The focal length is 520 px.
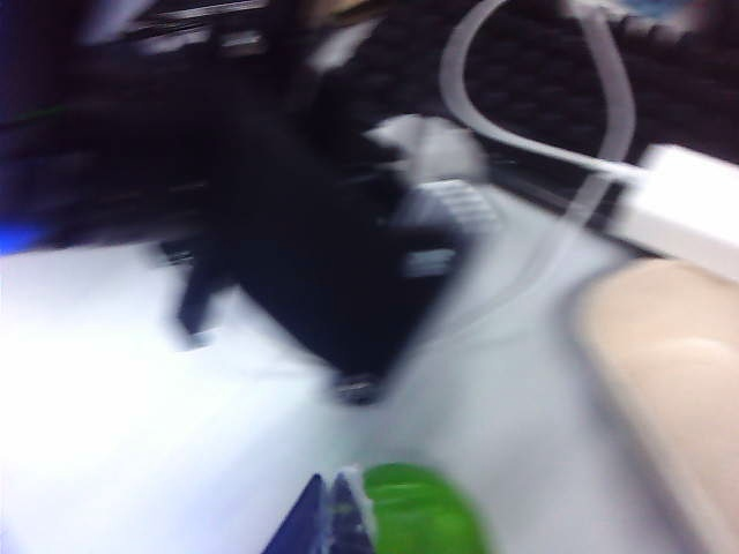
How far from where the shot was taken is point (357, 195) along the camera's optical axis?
13.8cm

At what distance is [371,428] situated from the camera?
277 mm

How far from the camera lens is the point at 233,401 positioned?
288 millimetres

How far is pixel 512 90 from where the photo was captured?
0.327m

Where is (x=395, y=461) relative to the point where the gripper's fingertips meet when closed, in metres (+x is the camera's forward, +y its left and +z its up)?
(0.173, -0.019, -0.058)

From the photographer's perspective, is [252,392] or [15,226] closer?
[15,226]

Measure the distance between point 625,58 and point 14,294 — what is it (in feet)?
1.322

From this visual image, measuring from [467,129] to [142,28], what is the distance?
28.1 centimetres

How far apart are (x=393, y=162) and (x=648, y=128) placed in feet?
0.540

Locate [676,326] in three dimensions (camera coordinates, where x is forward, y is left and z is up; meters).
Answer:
(0.282, -0.160, -0.027)

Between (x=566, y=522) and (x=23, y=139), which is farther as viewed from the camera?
(x=566, y=522)

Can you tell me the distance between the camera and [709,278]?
0.850 ft

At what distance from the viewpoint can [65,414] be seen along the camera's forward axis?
0.289 meters

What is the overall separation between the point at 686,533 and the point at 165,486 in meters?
0.255

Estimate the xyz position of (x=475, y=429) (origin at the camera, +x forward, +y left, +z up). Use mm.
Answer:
(274, -52, -81)

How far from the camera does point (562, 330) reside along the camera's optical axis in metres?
0.295

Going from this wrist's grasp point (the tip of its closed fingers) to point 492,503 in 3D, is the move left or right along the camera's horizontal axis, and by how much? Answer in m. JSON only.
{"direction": "right", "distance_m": 0.066}

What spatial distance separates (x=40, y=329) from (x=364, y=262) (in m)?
0.266

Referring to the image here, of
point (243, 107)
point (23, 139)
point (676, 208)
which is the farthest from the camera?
point (676, 208)

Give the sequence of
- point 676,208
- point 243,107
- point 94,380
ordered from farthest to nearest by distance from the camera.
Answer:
point 94,380
point 676,208
point 243,107

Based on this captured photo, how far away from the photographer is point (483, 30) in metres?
0.349

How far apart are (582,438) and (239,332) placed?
195mm

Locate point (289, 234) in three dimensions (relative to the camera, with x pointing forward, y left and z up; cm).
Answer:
(14.6, 2.4, 1.1)

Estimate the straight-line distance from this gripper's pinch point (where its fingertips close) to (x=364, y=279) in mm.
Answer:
57

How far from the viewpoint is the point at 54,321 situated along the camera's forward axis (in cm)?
31.6

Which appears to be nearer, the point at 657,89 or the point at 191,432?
the point at 191,432

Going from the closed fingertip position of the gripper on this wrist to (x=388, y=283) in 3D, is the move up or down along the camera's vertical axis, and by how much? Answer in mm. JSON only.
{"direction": "up", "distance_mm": 35}
